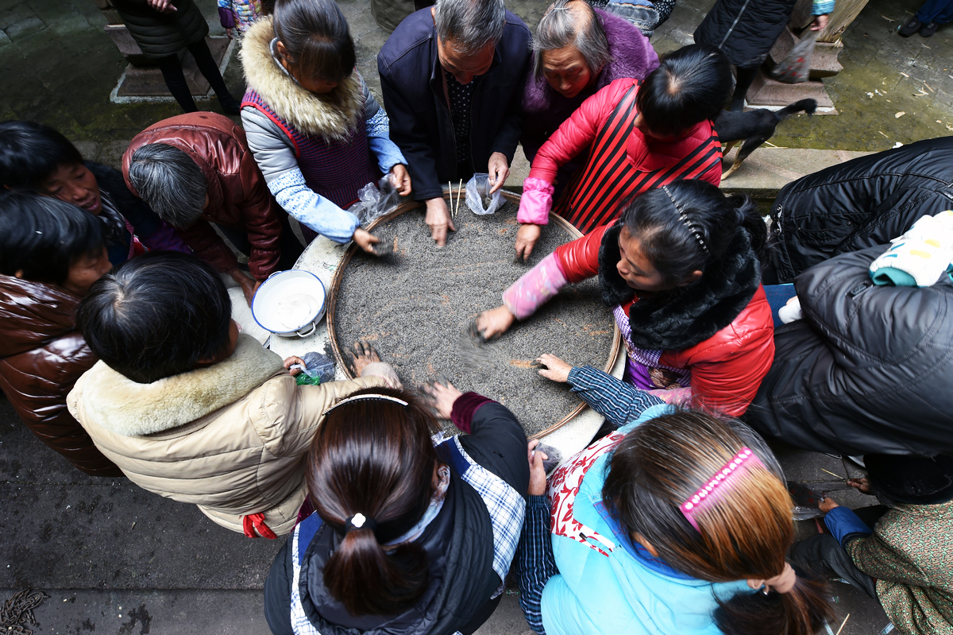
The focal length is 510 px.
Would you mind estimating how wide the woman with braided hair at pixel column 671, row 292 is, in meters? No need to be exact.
0.5
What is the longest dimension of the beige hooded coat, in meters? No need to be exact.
0.7
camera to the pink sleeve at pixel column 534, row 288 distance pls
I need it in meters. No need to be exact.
1.4
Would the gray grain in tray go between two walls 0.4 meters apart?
no
